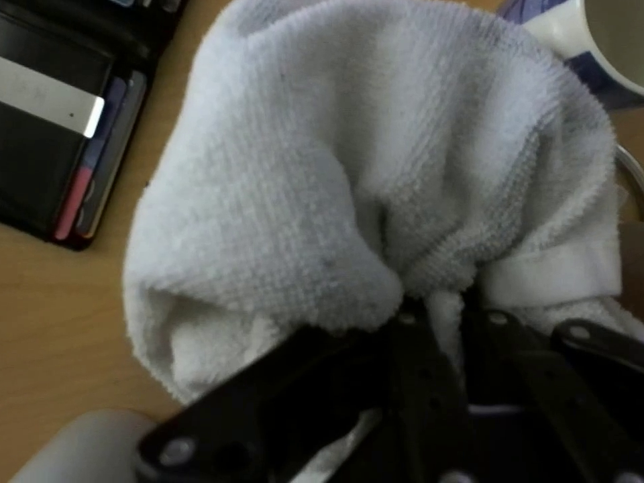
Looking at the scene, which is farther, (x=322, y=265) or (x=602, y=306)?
(x=602, y=306)

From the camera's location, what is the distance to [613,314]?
0.128 metres

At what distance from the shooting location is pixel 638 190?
280 mm

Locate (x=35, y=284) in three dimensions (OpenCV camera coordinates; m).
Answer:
(-0.149, 0.022, 0.259)

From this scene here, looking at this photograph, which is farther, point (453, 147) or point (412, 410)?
point (453, 147)

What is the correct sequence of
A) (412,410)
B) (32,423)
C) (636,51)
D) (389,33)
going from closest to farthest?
(412,410) → (389,33) → (636,51) → (32,423)

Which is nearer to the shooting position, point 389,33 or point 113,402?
point 389,33

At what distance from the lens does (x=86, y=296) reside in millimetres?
262

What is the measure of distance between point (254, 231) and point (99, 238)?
0.609 ft

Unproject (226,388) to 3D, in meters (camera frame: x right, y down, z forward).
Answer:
(-0.019, 0.030, 0.099)

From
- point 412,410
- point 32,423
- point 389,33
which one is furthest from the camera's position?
point 32,423

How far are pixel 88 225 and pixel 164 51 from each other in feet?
0.309

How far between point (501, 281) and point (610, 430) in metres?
0.059

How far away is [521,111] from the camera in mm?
120

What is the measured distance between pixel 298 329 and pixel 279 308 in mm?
19

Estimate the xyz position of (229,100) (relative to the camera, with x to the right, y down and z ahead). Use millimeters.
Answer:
(-21, -31, 109)

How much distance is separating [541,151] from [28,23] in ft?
0.765

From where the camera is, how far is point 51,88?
0.768ft

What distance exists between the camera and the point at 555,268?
0.415ft

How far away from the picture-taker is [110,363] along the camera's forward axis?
268 mm

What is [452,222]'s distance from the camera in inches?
5.07

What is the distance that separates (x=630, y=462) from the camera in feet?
0.232

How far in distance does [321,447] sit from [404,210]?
0.197 feet
